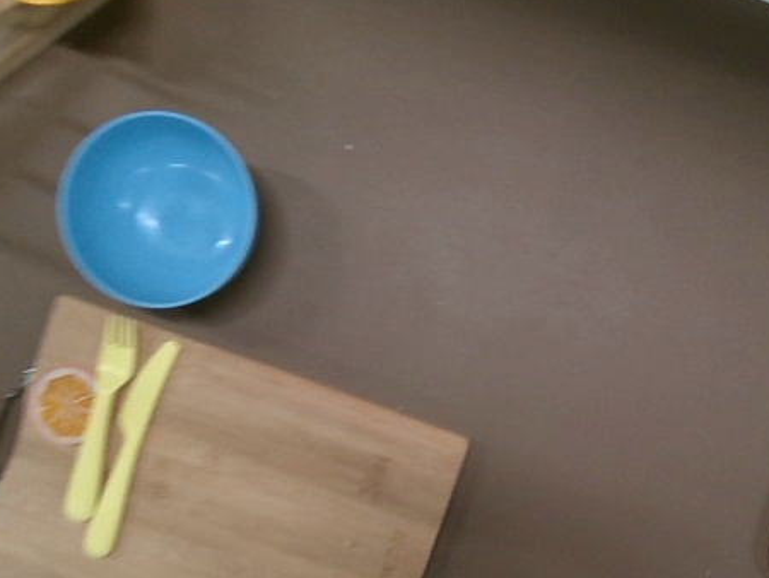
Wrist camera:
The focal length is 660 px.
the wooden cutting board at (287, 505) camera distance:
19.7 inches
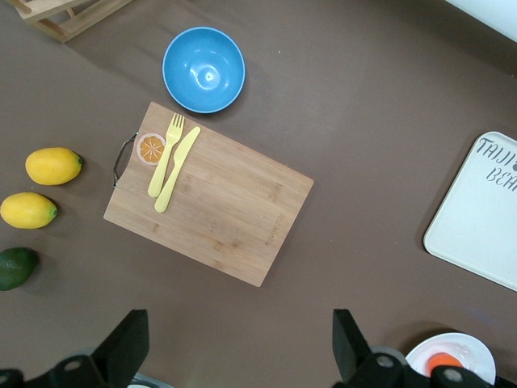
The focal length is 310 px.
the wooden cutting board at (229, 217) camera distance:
23.3 inches
